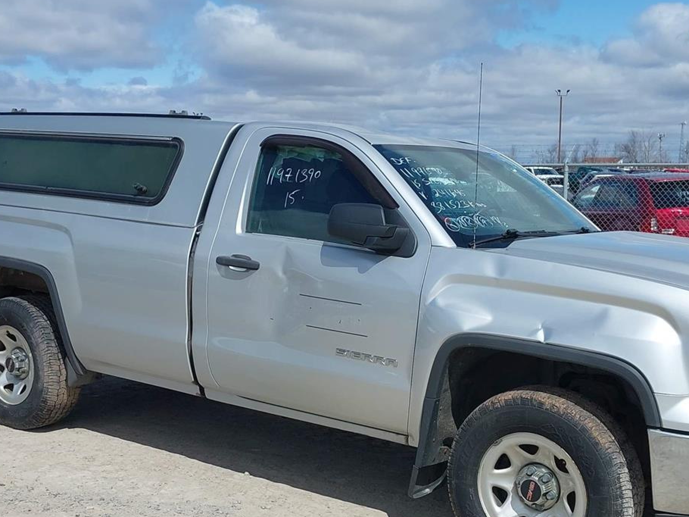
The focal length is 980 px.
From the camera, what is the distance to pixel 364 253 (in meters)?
4.85

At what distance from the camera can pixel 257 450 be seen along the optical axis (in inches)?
244

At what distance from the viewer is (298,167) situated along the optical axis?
5344mm

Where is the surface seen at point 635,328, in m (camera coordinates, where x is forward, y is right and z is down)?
(3.98, 1.20, 0.29)

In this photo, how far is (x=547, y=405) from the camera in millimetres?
4150

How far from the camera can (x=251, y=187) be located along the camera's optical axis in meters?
5.43

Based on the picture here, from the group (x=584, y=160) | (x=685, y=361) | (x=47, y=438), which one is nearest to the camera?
(x=685, y=361)

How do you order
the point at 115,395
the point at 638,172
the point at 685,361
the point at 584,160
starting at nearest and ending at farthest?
the point at 685,361 → the point at 115,395 → the point at 638,172 → the point at 584,160

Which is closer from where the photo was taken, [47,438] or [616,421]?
[616,421]

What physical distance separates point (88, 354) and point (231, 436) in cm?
108

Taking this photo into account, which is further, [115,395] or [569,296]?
[115,395]

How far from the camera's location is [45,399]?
6.32 metres

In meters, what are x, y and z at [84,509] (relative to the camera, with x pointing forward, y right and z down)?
(5.19, -1.35, 1.31)

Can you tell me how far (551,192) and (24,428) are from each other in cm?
372

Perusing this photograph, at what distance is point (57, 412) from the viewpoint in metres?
6.42

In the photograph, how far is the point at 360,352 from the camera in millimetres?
4785

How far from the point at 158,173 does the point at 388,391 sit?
207 centimetres

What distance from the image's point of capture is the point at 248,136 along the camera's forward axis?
555 centimetres

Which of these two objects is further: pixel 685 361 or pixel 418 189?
pixel 418 189

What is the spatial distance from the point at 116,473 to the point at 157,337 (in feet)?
2.81

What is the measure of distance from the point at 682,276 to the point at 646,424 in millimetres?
667

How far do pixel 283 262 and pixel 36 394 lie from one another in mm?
2237

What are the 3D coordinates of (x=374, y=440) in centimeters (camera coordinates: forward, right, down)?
(650, 20, 121)
